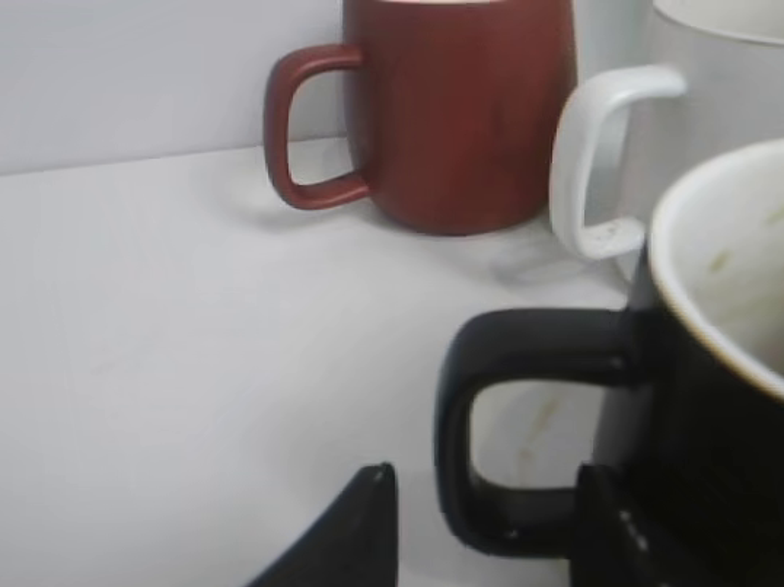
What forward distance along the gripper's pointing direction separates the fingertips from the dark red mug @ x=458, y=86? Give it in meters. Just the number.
0.145
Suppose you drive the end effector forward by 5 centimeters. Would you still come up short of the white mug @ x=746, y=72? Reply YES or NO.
YES
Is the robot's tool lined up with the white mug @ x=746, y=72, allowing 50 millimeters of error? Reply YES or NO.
NO
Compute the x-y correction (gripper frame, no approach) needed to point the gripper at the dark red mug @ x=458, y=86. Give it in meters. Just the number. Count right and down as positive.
-0.006, -0.061
